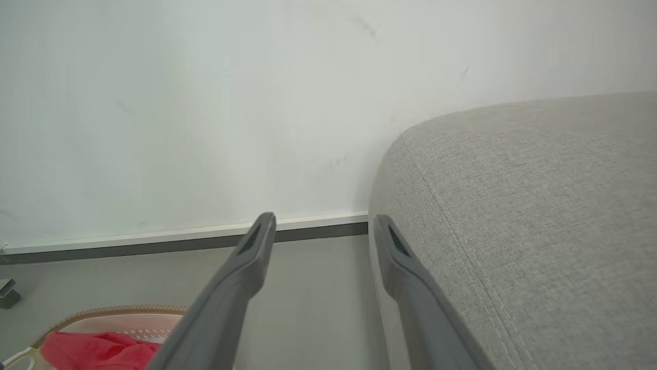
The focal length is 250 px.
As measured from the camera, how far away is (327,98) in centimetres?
42.4

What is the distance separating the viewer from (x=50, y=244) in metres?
0.62

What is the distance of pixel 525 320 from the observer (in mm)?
122

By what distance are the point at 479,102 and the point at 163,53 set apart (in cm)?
52.5

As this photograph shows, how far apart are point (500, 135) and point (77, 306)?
2.747 feet

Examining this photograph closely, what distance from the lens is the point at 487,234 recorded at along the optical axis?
0.16 meters

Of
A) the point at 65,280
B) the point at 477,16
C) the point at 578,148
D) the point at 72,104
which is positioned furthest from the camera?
the point at 65,280

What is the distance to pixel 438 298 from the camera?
69mm

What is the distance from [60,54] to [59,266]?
22.28 inches

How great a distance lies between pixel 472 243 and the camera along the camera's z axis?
0.17m

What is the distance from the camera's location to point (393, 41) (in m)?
0.37

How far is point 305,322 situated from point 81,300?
20.76 inches

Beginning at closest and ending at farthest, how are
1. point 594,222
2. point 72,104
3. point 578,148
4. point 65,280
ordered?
1. point 594,222
2. point 578,148
3. point 72,104
4. point 65,280

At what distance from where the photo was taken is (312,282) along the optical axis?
21.15 inches

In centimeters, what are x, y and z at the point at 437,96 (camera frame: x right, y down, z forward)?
(18.8, -18.6, 42.3)

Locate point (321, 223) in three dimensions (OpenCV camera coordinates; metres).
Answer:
(-0.015, 0.043, 0.588)

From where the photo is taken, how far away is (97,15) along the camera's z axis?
34.2 centimetres

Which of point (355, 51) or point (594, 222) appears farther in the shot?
point (355, 51)

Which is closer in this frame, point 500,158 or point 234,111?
point 500,158

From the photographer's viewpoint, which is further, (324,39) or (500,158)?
(324,39)

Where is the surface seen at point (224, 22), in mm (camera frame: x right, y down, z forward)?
(-150, -266, 355)

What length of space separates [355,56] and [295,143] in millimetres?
177

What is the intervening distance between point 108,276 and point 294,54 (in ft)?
2.21
